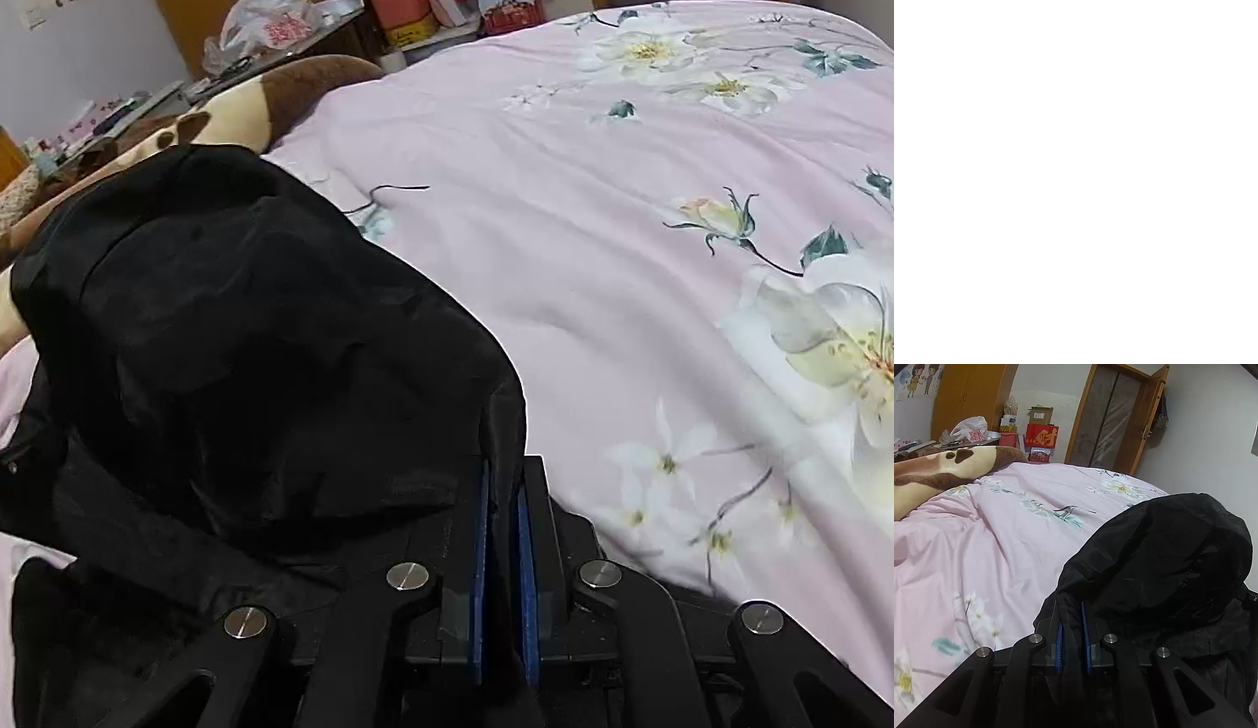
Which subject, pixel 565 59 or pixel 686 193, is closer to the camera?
pixel 686 193

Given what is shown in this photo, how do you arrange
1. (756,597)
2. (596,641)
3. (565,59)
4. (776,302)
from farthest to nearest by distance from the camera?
(565,59) → (776,302) → (756,597) → (596,641)

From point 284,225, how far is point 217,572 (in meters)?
0.11

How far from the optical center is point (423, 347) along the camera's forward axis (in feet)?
0.43

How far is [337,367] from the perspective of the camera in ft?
0.43

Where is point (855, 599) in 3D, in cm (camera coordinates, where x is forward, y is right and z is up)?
(14.1, 15.6, -9.6)

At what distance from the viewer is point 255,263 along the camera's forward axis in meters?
0.14

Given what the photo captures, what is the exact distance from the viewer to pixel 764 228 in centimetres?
28.2

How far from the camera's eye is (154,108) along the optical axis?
122.2 cm

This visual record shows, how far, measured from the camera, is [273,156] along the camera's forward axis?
71.1 centimetres

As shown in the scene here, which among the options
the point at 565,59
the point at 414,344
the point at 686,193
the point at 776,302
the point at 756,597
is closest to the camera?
the point at 414,344

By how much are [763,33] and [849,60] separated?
0.15m

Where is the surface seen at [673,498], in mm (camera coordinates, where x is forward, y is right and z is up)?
(213, 100, -61)

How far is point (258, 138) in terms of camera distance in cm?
73.1

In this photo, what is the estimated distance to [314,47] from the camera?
1.38 metres

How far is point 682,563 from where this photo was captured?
0.19 metres

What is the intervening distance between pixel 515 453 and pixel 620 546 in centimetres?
12.9

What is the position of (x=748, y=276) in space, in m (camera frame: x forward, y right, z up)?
(0.264, 0.176, 0.051)

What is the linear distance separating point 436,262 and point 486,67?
17.48 inches

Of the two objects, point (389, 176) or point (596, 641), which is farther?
point (389, 176)

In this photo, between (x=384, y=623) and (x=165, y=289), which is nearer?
(x=384, y=623)

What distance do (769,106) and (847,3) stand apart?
5.722 feet

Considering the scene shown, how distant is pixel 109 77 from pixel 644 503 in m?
2.23
